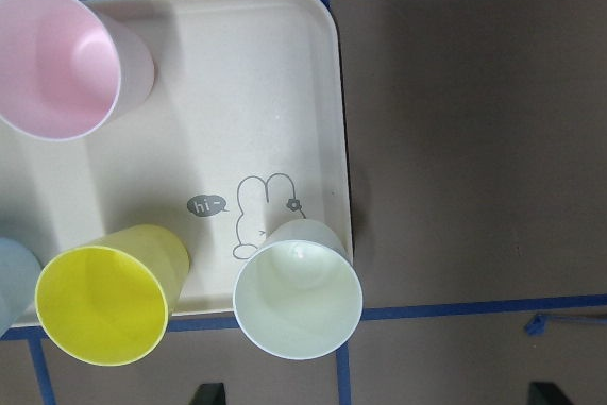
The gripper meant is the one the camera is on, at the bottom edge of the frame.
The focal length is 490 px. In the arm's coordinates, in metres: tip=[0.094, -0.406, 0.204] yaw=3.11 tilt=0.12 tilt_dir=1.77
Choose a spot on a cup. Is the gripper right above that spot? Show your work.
Cup: pixel (296, 288)
Where the gripper would land: (353, 232)
Gap right in the picture ≈ -0.045 m
Gap up in the picture ≈ -0.045 m
Picture right, in the arm's axes = (cos(yaw), sin(yaw)) = (cos(3.11), sin(3.11)) = (-1.000, 0.032)
Picture up, in the arm's axes = (-sin(yaw), cos(yaw)) = (-0.032, -1.000)
Move = gap right * picture right + gap up * picture up = -0.045 * (-1.000, 0.032) + (-0.045) * (-0.032, -1.000) = (0.046, 0.044) m
Goal = tip + move = (0.094, -0.406) + (0.046, 0.044) = (0.140, -0.362) m
Distance to move = sqrt(0.046^2 + 0.044^2) = 0.064 m
Lined up (within 0.02 m)? 0.064 >= 0.02, so no
